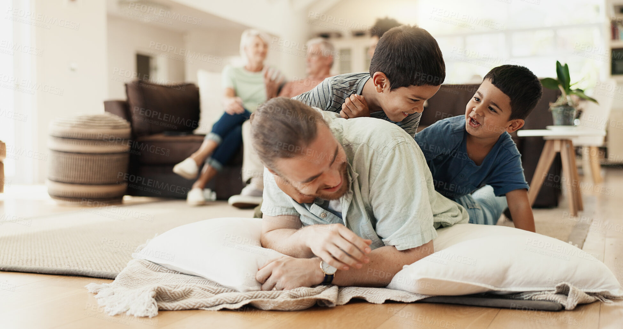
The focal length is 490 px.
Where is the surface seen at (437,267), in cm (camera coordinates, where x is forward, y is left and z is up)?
(106, -27, -22)

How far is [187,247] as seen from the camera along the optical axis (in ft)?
4.21

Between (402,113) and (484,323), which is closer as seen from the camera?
(484,323)

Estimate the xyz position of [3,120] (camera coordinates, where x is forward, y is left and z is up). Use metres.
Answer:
(4.49, 2.84, 0.40)

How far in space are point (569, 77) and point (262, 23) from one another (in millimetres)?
5863

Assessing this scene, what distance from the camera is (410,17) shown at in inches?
338

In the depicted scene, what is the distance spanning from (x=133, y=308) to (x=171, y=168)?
2.49 metres

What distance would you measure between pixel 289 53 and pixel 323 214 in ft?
25.3

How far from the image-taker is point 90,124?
9.93 feet

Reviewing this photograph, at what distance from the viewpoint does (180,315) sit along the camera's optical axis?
1.02 m

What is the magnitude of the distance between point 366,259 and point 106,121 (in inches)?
100

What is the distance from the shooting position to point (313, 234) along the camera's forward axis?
1076 mm

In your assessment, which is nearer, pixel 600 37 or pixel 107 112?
pixel 107 112

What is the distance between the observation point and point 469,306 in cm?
109

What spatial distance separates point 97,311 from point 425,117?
2.49 metres

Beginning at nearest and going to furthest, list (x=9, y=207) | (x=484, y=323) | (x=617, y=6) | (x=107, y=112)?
1. (x=484, y=323)
2. (x=9, y=207)
3. (x=107, y=112)
4. (x=617, y=6)

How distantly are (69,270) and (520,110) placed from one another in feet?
4.70

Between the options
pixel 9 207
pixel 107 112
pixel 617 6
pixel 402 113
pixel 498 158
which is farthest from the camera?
pixel 617 6

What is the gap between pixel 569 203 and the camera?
271 cm

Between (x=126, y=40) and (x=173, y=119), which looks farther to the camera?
(x=126, y=40)

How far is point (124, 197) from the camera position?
3764 mm

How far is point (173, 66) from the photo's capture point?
8.49 metres

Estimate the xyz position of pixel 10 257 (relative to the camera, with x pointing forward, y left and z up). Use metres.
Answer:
(1.55, 0.96, -0.30)
